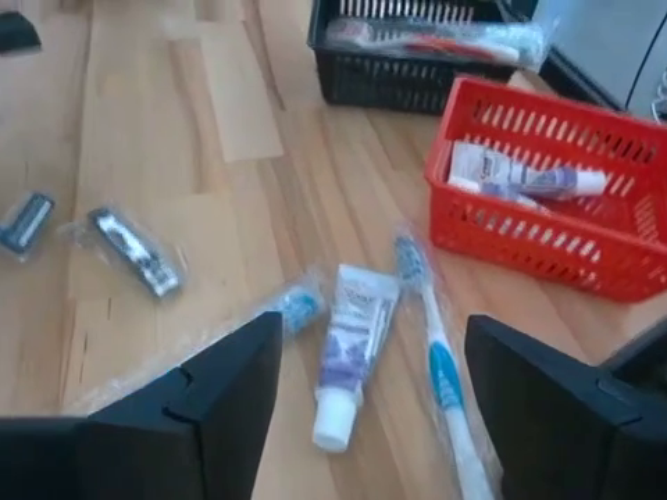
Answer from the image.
Any idea how far the wrapped toothbrush located at (x=435, y=354) is from the spot at (x=338, y=277)?
a. 0.016 m
b. 0.033 m
c. 0.139 m
d. 0.068 m
d
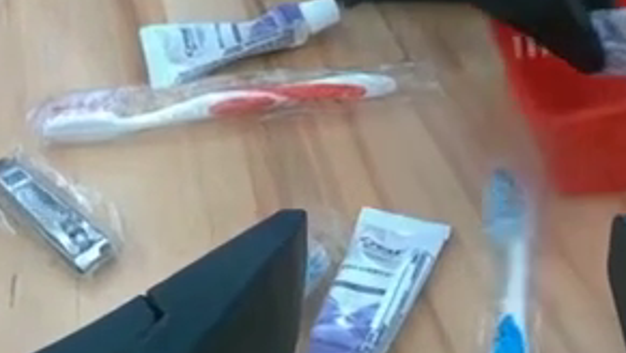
Any idea how far the blue wrapped toothbrush located at (x=504, y=341) is from the spot at (x=538, y=203)?
a. 0.033 m
b. 0.022 m
c. 0.073 m
d. 0.049 m
c
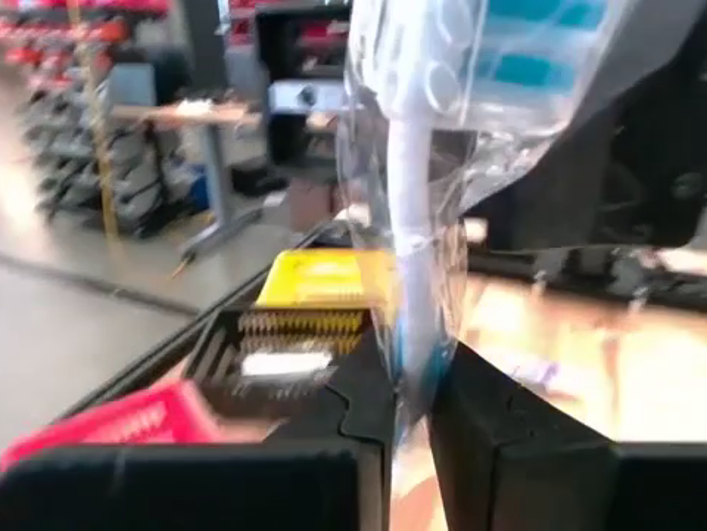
Any idea how far the spot at (x=293, y=86) is from the wrapped toothbrush located at (x=408, y=193)?
a. 0.103 m
b. 0.070 m
a
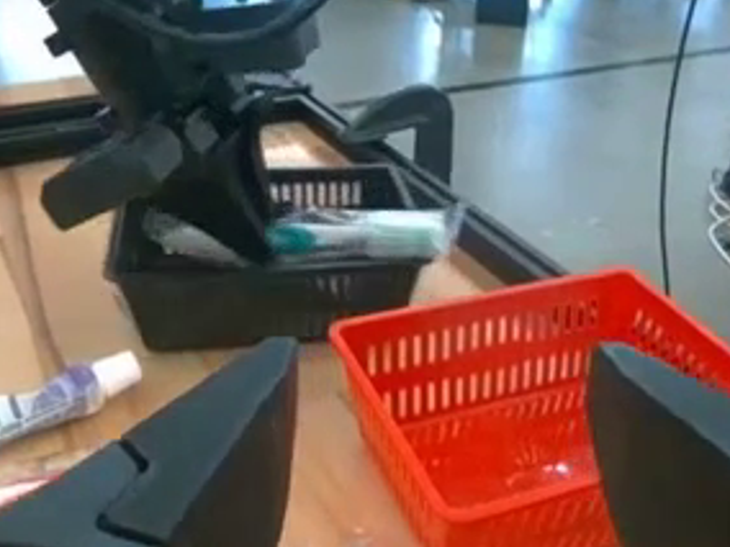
Any idea how far the spot at (x=62, y=489) is from the toothbrush located at (x=366, y=234)?
a. 3.309 m
b. 1.540 m
c. 0.717 m
d. 0.333 m
d
